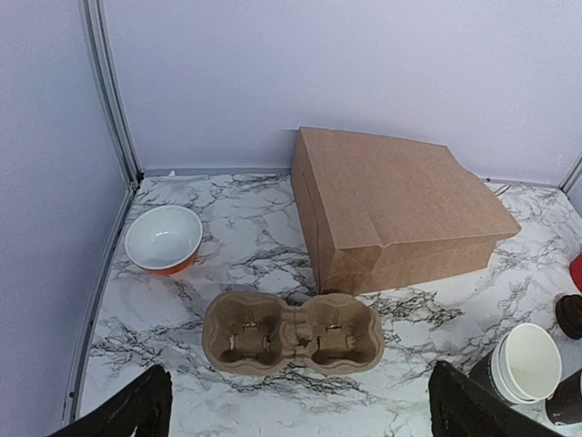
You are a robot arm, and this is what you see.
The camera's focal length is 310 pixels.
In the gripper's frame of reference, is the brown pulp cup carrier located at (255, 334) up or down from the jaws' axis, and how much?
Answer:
The gripper should go 7.8 in down.
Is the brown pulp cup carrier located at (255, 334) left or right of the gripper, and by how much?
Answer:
Estimate: 2.1 in to the left.
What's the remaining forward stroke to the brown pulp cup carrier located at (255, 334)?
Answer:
8.7 in ahead.
